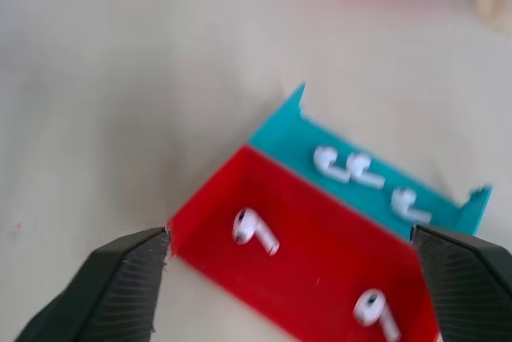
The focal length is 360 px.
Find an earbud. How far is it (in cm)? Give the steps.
Location: (371, 309)
Endpoints: (362, 324), (390, 312)
Apparent size = √((390 - 362)² + (324 - 312)²) = 30 px
Actual size ≈ 1.9 cm
Distance = focal length · actual size / apparent size = 360 · 1.9 / 30 = 22.8 cm
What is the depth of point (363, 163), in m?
0.27
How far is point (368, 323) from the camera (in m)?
0.22
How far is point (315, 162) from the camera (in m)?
0.28
